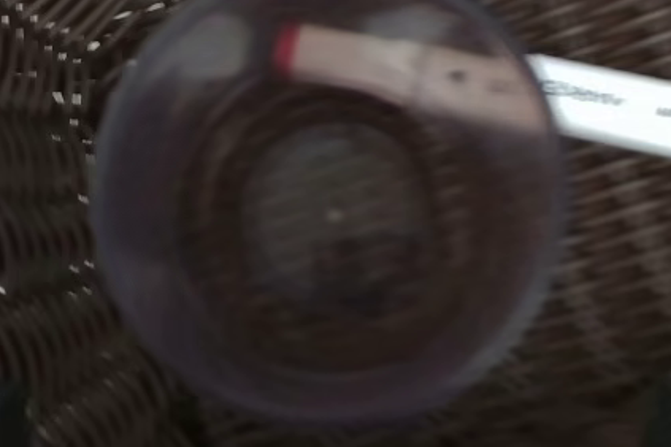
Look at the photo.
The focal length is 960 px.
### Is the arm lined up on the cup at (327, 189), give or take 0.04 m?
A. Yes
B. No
A.

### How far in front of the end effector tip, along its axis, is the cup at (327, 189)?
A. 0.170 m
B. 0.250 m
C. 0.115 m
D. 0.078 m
C.

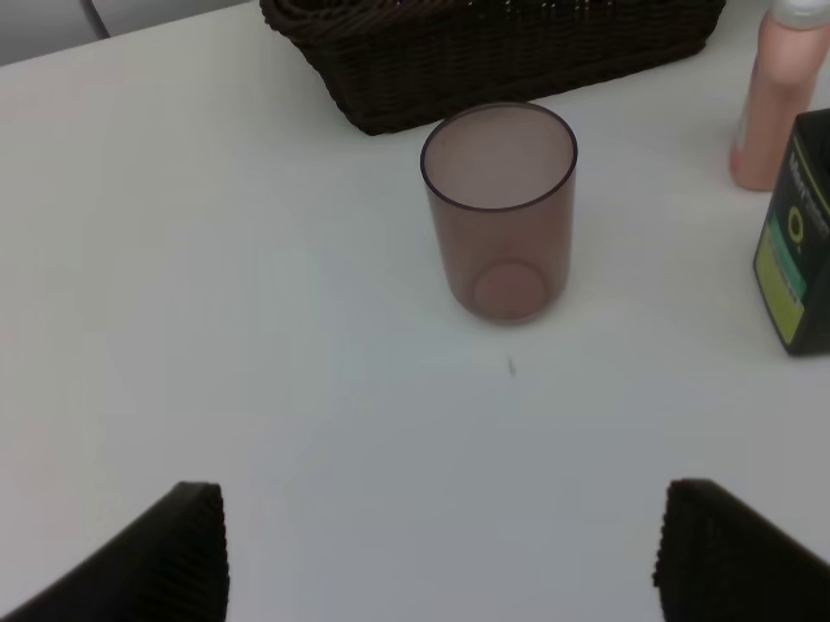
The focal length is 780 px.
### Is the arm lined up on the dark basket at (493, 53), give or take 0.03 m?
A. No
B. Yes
A.

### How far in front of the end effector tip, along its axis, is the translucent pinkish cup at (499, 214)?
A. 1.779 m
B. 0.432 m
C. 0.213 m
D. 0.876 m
C.

